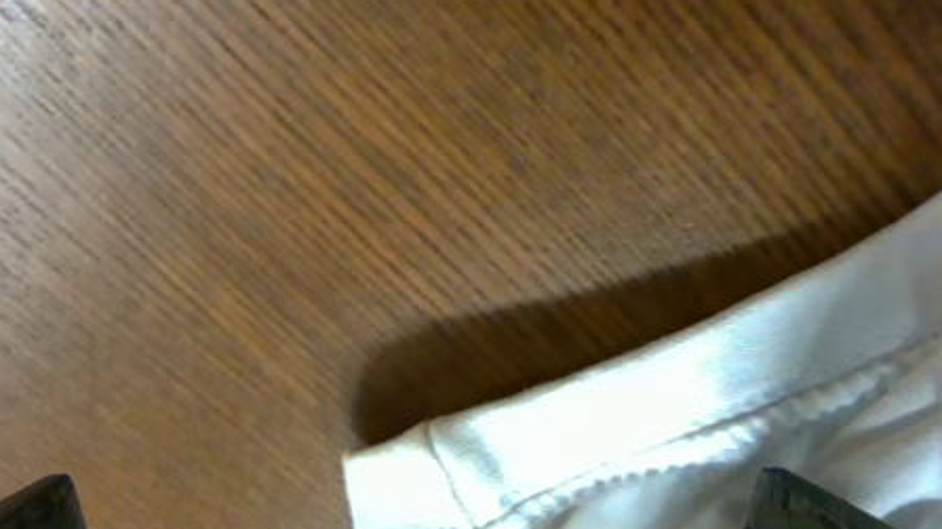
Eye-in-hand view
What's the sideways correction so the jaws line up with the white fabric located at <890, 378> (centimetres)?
right 6.1
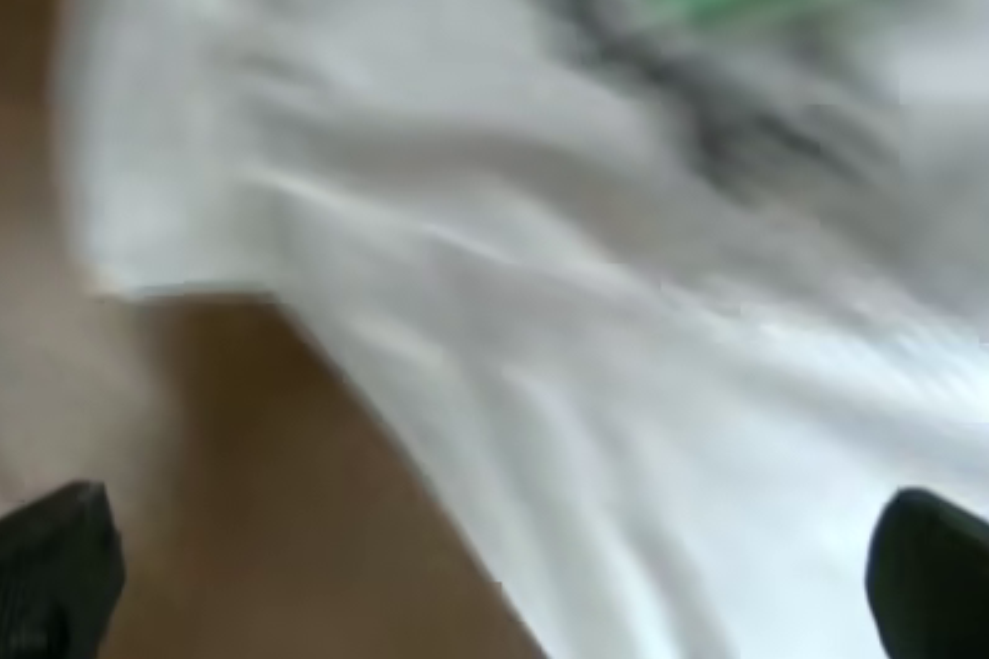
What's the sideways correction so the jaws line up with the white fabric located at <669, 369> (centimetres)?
right 5.9
